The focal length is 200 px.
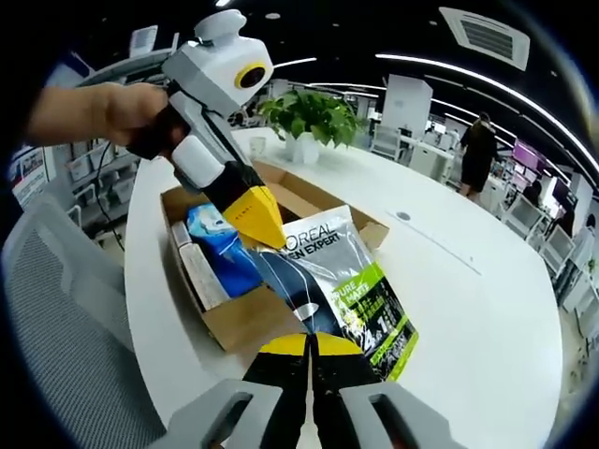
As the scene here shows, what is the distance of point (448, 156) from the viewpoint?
7.495 ft

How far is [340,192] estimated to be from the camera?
21.07 inches

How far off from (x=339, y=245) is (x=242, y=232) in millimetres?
79

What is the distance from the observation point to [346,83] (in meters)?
4.708

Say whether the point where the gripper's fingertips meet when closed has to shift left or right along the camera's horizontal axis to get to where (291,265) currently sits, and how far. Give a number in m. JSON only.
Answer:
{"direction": "left", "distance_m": 0.023}

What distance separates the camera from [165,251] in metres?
0.295

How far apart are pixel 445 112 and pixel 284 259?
732.7cm

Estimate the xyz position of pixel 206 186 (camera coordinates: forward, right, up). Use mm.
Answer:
(104, -61, 32)

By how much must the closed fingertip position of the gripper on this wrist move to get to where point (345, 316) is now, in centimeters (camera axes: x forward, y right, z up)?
(0.3, 1.6, 0.1)

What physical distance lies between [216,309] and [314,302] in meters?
0.074

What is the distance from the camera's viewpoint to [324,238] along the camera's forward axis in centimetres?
15.9

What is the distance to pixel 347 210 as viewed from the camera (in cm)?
18.0

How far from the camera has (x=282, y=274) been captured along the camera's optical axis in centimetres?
13.1

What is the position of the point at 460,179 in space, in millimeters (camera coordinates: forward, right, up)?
(2048, 2127, 843)

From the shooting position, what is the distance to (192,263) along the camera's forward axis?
7.87 inches

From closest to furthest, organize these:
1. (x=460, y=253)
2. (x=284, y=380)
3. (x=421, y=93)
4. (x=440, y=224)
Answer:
(x=284, y=380) < (x=460, y=253) < (x=440, y=224) < (x=421, y=93)

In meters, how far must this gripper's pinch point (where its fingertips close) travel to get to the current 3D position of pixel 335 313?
0.009

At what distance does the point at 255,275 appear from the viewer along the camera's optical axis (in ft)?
0.708

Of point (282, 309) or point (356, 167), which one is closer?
point (282, 309)

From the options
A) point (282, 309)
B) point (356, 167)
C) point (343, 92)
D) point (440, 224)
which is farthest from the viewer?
point (343, 92)

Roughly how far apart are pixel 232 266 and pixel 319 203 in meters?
0.244

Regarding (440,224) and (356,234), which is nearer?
(356,234)

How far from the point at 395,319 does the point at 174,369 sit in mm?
238

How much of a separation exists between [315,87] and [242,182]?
7.181 m

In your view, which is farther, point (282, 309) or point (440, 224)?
point (440, 224)

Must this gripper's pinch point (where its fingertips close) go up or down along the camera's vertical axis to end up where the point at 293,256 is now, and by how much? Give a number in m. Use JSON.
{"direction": "up", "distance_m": 0.043}

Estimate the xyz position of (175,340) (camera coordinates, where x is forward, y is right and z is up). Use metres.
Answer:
(0.180, -0.162, -0.123)
